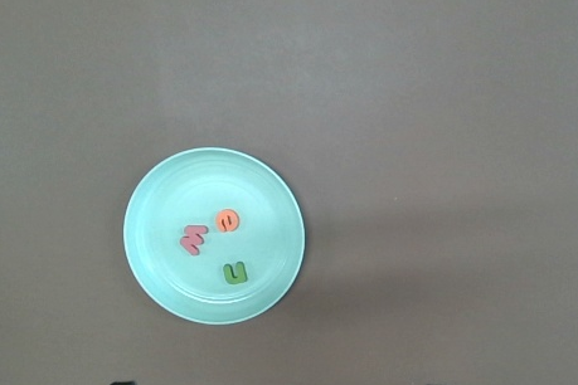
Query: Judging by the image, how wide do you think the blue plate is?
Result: Approximately 0.198m
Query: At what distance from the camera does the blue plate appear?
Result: Approximately 0.550m
